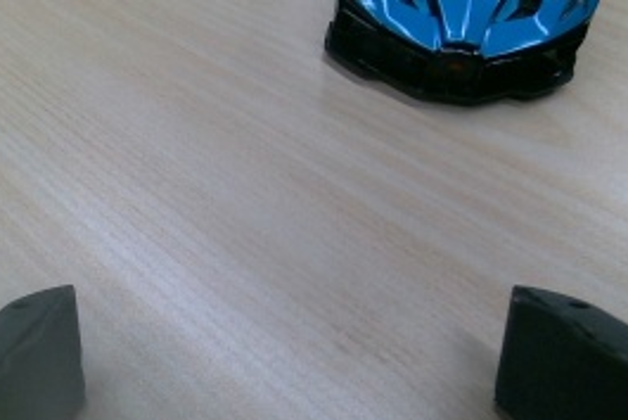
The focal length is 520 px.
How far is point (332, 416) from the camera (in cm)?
10.0
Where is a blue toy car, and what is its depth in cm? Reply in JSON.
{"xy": [465, 53], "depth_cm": 12.6}
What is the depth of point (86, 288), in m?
0.11
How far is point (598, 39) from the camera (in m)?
0.15
